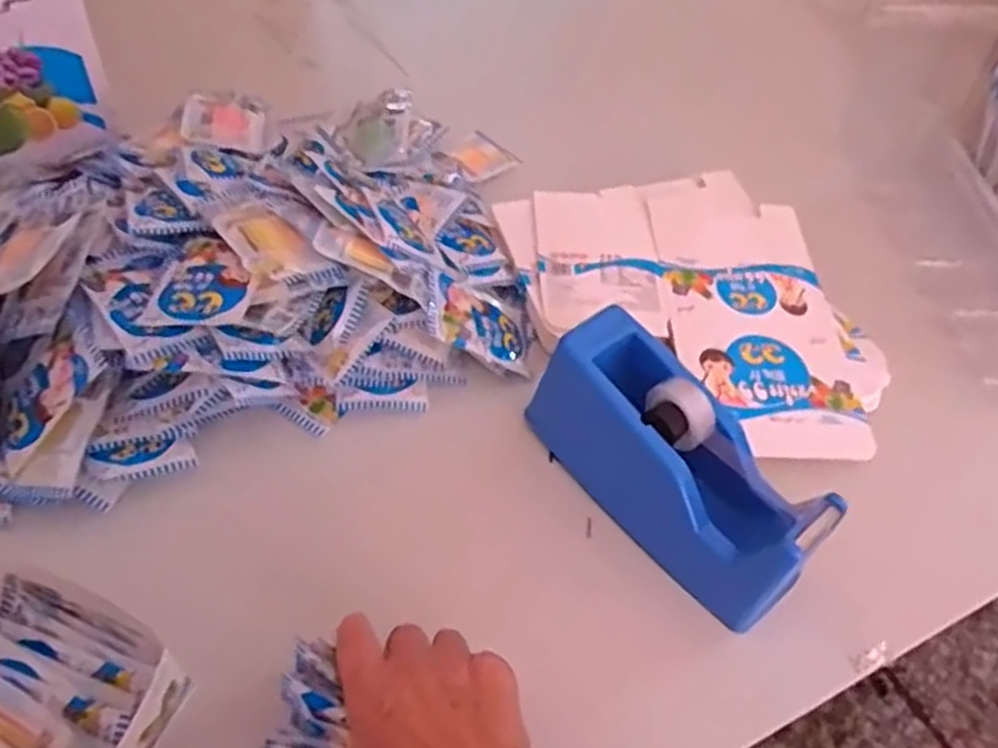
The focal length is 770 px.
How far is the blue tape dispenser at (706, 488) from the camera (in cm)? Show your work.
Edges: (550, 357), (801, 573)
Physical size ≈ 21.5 cm
Size in the image = √((801 − 550)² + (573 − 357)²) = 331 px
Distance from the camera = focal length × physical size ÷ size in the image = 770 × 21.5 ÷ 331 = 50.0 cm
